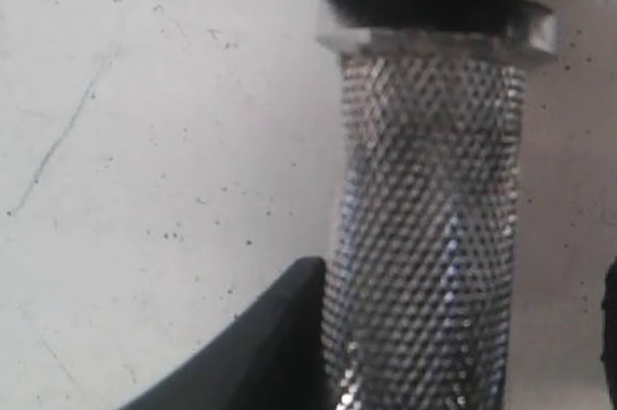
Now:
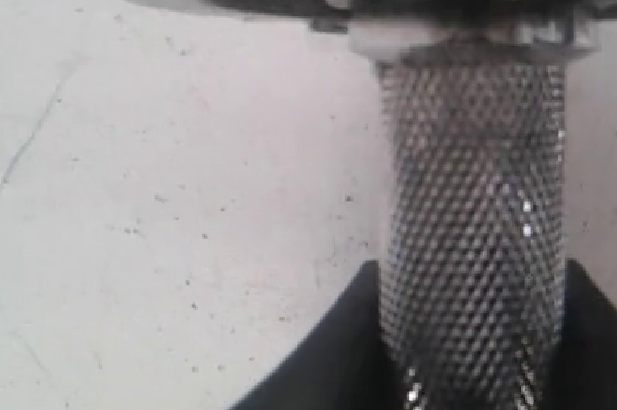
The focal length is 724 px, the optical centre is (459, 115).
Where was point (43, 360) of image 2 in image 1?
[73, 372]
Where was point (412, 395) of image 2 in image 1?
moved
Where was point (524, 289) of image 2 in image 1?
moved
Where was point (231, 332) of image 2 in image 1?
hidden
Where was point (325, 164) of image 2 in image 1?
hidden
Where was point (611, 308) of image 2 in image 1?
on the gripper
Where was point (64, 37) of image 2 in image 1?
[99, 29]
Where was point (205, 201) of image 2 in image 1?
[248, 207]
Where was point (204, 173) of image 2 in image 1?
[247, 177]
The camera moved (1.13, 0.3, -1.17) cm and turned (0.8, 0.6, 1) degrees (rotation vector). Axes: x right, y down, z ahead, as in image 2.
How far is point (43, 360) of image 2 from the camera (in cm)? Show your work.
In image 1: (73, 372)
Lens distortion: small
Without the rotation = (73, 372) rotated by (-0.8, -0.6, -1) degrees = (66, 392)
Parallax in y = 392 - 360 = 32 px
Pixels from centre = 392 - 115 = 277 px
Depth = (focal length * move down - pixels from centre * move ahead) / parallax = (724 * 0.3 - 277 * (-1.17)) / 32 = (217.2 - (-324.09)) / 32 = 541.29 / 32 = 16.9 cm
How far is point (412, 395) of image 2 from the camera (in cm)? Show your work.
In image 1: it moved, so can't triangulate
Depth: about 8.8 cm
